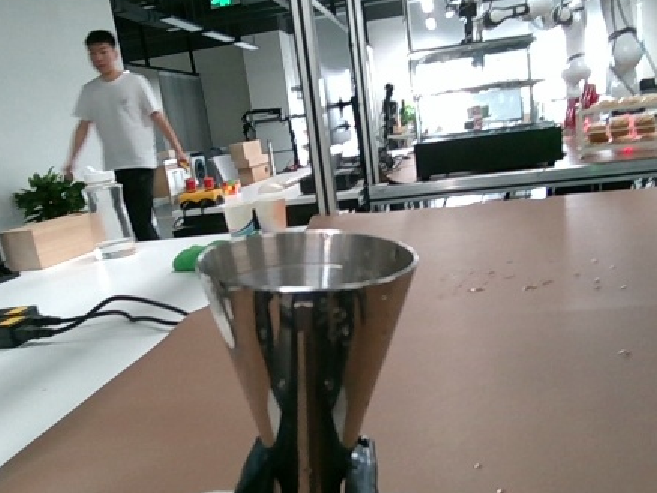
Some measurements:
The camera is separated from the point at (x=165, y=253) by 1.310 metres.
The distance from the camera to the point at (x=200, y=247) comes out to 1.139 metres.
When the point at (x=165, y=319) and the point at (x=437, y=445) are compared by camera distance, the farther is the point at (x=165, y=319).
From the viewpoint, the point at (x=654, y=459) is farther than the point at (x=272, y=366) by approximately 0.216 metres.
The point at (x=647, y=403) sits 0.390 metres from the camera.
